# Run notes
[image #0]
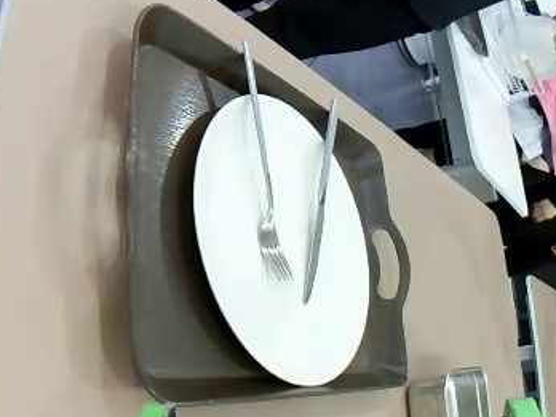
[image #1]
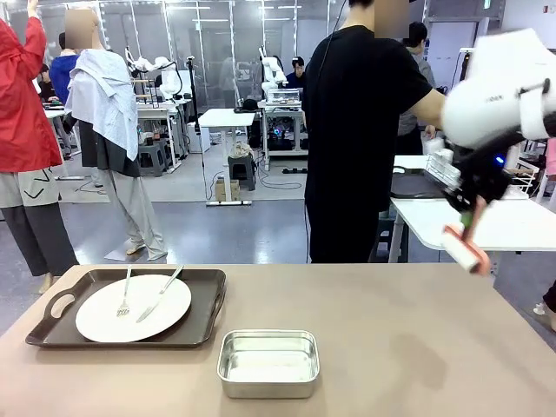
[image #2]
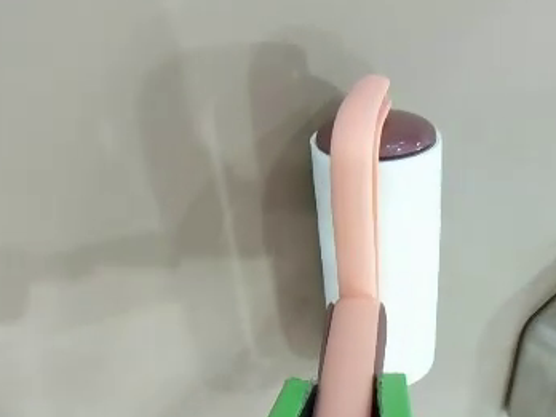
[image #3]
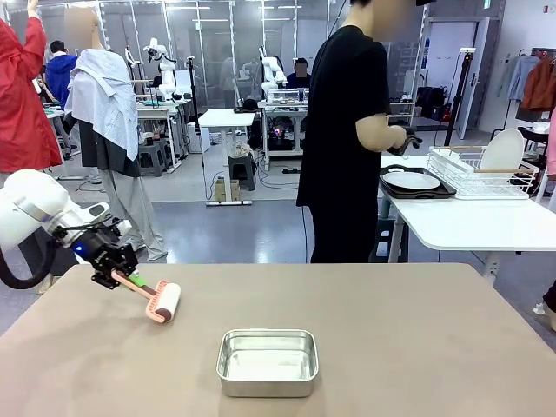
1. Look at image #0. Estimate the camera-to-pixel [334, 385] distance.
approximately 506 mm
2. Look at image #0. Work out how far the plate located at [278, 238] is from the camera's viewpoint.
approximately 500 mm
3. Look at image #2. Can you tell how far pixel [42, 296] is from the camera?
approximately 158 mm
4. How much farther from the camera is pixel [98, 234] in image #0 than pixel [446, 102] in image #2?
109 mm
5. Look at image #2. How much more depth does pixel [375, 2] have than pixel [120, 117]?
approximately 46 mm
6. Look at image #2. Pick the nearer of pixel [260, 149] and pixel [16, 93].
pixel [16, 93]
